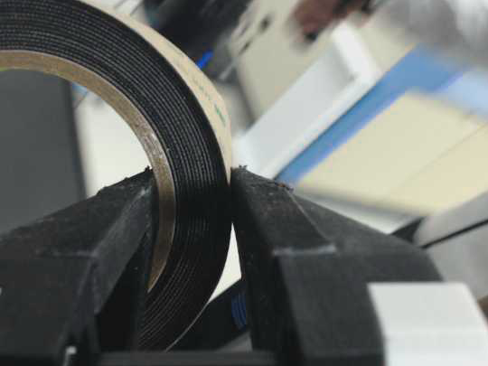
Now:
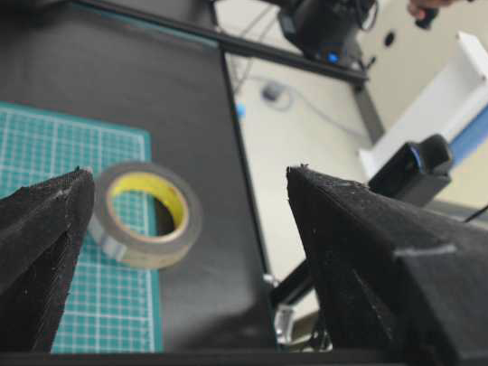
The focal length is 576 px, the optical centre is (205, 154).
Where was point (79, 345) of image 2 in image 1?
out of view
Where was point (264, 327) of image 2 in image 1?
out of view
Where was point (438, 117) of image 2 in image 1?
[308, 112]
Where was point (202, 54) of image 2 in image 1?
hidden
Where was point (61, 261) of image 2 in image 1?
on the gripper
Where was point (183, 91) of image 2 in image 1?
[2, 105]
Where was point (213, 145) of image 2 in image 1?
[38, 180]
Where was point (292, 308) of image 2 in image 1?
out of view
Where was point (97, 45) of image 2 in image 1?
out of view
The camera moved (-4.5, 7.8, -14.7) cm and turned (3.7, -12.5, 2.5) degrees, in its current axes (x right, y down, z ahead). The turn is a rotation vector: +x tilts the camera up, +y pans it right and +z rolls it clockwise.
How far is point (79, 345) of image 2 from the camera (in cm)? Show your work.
Match in image 1: out of view, so can't triangulate
Estimated depth ≈ 48.3 cm
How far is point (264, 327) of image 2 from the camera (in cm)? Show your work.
Match in image 1: out of view, so can't triangulate
Estimated depth ≈ 57.4 cm
